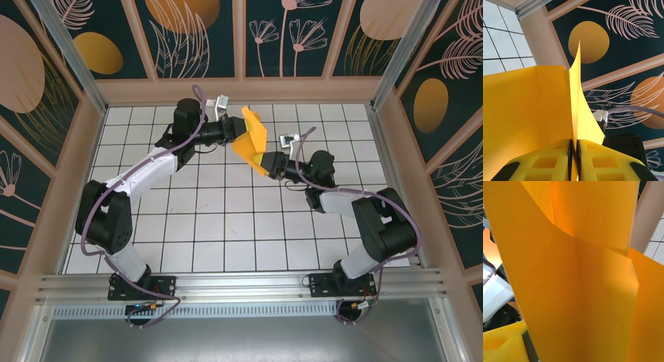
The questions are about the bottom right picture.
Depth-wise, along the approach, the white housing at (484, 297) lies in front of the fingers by 7.5 inches.
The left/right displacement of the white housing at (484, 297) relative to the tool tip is 8.8 inches left.
